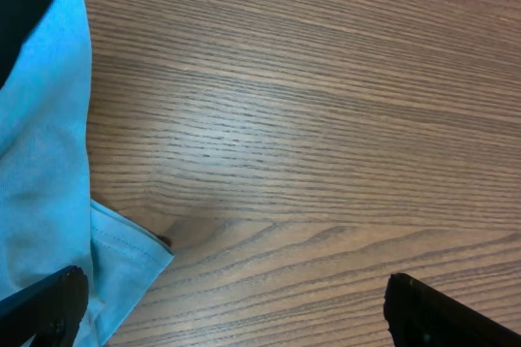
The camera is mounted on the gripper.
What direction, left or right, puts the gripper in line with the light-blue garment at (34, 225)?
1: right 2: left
2

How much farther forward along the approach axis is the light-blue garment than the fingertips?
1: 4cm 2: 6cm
2

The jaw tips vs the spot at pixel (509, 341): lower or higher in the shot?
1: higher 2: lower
1

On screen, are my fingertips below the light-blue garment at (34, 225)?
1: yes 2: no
1

